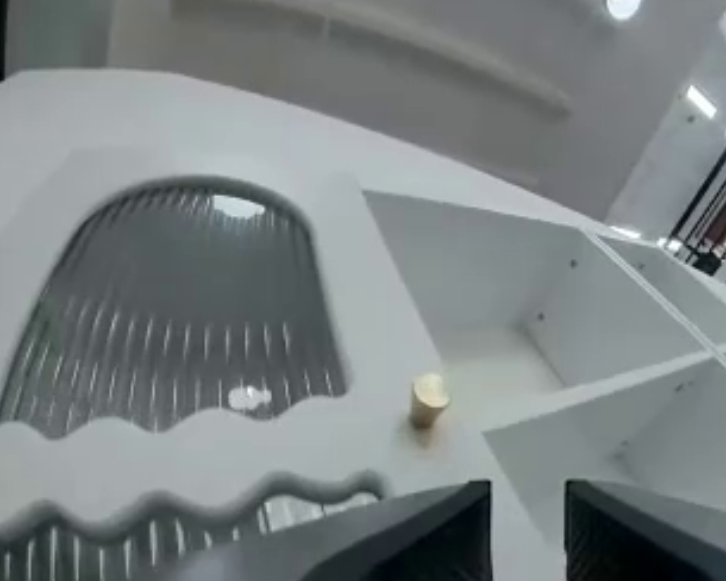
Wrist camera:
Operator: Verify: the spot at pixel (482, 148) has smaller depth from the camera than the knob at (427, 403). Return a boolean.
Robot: false
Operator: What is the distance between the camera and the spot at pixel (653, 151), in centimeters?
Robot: roughly 381.3 cm
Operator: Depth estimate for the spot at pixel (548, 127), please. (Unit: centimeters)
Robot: roughly 432.2 cm
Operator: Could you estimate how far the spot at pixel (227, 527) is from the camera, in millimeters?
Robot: roughly 128 mm
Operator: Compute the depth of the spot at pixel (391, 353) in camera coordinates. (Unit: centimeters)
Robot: roughly 20.8 cm
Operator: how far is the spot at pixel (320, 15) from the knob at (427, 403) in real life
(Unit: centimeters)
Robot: roughly 435.3 cm
